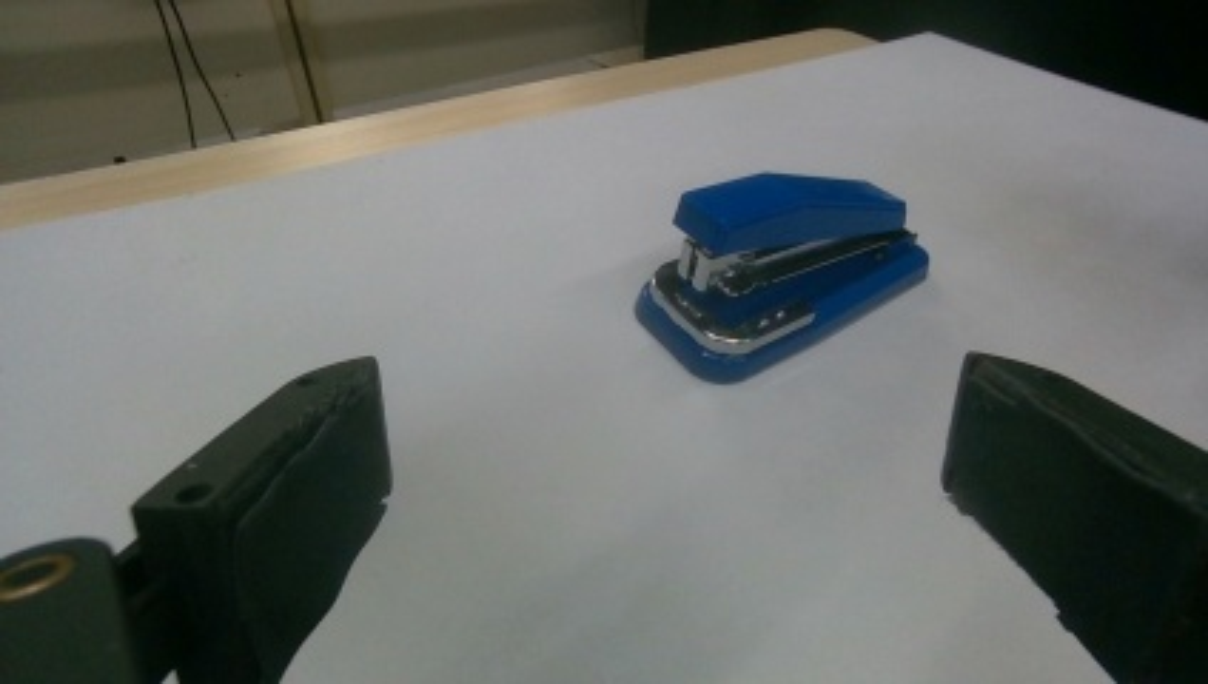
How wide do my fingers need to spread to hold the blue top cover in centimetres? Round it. 3 cm
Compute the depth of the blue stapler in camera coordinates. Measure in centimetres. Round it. 24 cm
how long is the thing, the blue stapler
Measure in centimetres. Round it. 11 cm
